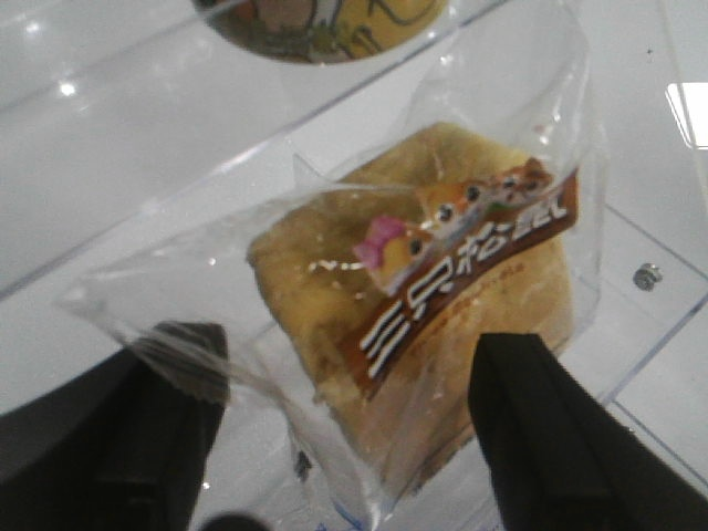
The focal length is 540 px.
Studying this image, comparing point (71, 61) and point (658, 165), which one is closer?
point (658, 165)

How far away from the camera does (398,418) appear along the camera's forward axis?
0.398ft

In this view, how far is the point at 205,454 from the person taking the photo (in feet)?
0.30

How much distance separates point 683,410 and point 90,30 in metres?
0.50

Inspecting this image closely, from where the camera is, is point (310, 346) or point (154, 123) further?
point (154, 123)

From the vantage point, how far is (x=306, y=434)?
0.14 meters

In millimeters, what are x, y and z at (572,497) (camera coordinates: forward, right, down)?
(69, 28, 32)

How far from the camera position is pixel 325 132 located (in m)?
0.38

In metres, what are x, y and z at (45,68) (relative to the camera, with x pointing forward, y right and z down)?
(0.428, -0.242, -0.135)

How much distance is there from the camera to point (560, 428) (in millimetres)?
80

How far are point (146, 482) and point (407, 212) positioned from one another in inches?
2.46

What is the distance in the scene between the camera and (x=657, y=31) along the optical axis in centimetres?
43.5

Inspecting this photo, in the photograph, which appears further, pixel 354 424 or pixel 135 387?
pixel 354 424

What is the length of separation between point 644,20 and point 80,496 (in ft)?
1.66

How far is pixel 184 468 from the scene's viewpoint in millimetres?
81

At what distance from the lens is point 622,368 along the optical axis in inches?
11.05

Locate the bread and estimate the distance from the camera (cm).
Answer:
[420, 298], 11.3 cm
